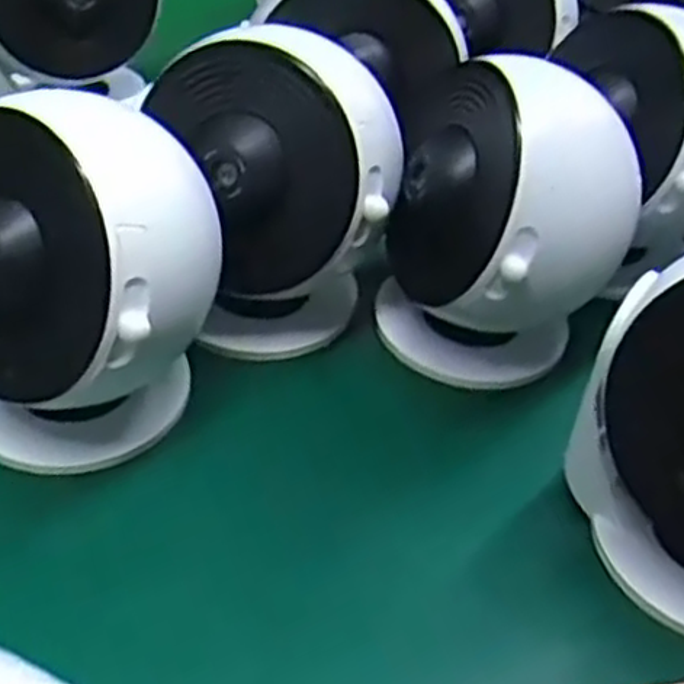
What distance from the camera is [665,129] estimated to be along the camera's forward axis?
39.3 cm

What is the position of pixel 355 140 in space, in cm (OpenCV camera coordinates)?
(0.5, -7.4, 35.1)

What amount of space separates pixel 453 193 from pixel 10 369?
0.17 meters

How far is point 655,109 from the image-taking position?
39.8cm

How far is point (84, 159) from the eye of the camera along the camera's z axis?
0.972 feet

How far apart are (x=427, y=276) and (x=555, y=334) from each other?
0.255ft

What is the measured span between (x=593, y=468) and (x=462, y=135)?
133mm

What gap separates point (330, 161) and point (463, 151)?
52 mm

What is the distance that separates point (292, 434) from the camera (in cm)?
38.3

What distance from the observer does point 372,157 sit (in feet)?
1.17

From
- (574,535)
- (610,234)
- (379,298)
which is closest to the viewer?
(574,535)

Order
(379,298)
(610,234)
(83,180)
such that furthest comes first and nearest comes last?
(379,298)
(610,234)
(83,180)

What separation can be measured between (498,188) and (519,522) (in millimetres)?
119

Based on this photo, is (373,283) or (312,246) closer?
(312,246)

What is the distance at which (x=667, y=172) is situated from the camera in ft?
1.29

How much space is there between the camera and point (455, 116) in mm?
370

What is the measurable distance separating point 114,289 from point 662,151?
0.23 metres

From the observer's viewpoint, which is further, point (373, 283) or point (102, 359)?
point (373, 283)

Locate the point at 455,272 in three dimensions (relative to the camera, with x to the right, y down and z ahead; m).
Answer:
(0.042, -0.026, 0.359)

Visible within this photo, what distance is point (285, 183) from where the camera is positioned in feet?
1.20

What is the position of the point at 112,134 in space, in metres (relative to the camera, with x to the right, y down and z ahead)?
(-0.075, -0.068, 0.314)

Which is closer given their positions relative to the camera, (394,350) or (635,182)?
(635,182)
